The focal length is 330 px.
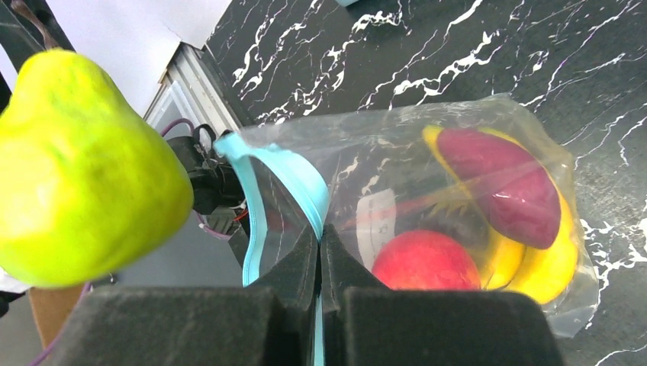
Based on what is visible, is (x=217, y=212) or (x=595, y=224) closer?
(x=595, y=224)

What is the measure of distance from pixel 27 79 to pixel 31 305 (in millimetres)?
1314

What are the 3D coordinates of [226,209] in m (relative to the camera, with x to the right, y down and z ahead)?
(-0.154, 0.037, 0.525)

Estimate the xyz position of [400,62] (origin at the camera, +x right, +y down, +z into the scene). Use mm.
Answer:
(88, -142, 381)

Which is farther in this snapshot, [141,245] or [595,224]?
[595,224]

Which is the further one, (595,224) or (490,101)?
(490,101)

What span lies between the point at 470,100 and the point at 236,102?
0.355 meters

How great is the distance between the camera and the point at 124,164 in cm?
11.6

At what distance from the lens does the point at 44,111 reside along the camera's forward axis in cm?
11.5

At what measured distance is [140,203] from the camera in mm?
118

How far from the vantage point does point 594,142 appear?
0.278 m

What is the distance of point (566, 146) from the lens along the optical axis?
0.289 meters

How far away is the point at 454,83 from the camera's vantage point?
34.5 centimetres

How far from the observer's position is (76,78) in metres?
0.127

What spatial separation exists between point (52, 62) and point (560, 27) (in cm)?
37.5

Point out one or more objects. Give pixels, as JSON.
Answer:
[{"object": "white label", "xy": [378, 221]}]

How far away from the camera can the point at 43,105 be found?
4.58 inches

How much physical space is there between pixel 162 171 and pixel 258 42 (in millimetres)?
448
